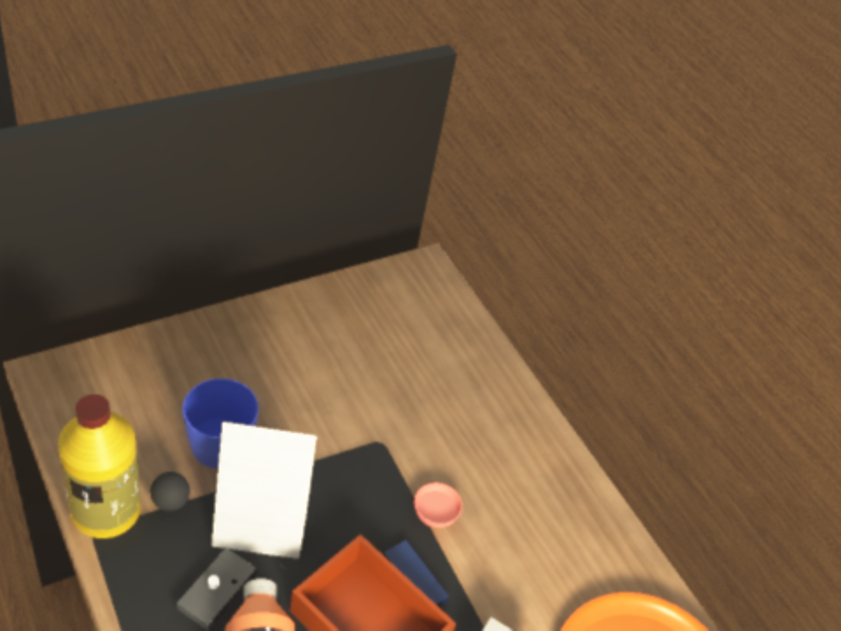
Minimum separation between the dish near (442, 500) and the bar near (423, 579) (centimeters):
3.1 centimetres
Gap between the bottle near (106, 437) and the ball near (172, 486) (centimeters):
1.0 centimetres
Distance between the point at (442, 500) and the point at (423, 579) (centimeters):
10.1 centimetres
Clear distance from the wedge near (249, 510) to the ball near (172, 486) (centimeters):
3.2 centimetres
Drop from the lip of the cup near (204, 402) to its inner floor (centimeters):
6.0 centimetres
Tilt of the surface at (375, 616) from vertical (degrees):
90 degrees
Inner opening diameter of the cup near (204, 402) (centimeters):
7.5 centimetres
